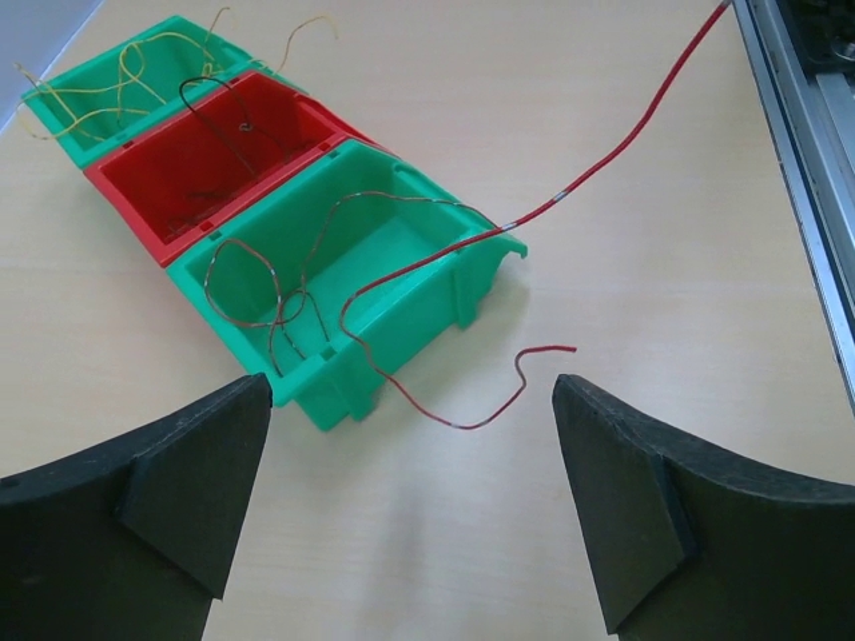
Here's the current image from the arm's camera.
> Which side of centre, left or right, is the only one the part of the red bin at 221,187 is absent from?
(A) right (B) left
A
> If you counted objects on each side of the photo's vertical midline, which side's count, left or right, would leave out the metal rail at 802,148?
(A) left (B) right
A
